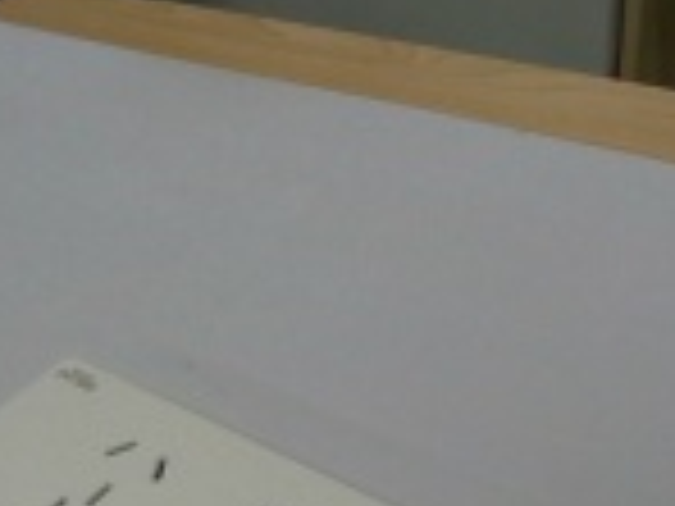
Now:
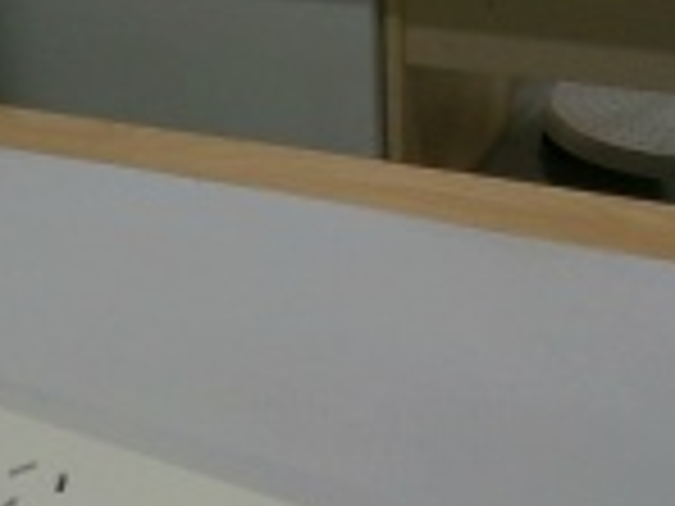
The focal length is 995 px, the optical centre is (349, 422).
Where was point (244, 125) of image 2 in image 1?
[462, 12]
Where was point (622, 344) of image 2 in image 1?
out of view
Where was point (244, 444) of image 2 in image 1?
out of view
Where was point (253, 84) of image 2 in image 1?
out of view
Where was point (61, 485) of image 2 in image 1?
out of view
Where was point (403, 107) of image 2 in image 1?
out of view
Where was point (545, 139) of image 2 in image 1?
out of view
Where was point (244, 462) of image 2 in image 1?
out of view
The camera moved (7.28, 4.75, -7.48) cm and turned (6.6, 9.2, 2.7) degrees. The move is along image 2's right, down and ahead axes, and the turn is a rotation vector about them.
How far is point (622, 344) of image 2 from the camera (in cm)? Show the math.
Match in image 1: out of view, so can't triangulate
Estimated depth ≈ 35.7 cm
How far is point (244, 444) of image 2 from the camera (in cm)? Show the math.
Match in image 1: out of view, so can't triangulate
Estimated depth ≈ 31.9 cm
